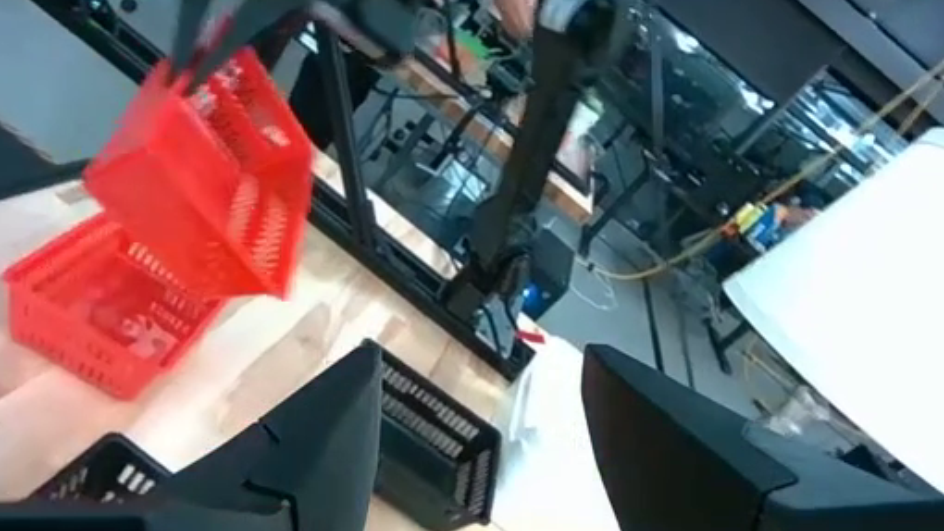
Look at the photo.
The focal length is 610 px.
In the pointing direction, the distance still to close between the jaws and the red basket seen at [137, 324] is 31 cm.
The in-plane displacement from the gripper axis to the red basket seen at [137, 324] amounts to 23 cm left and 13 cm down.
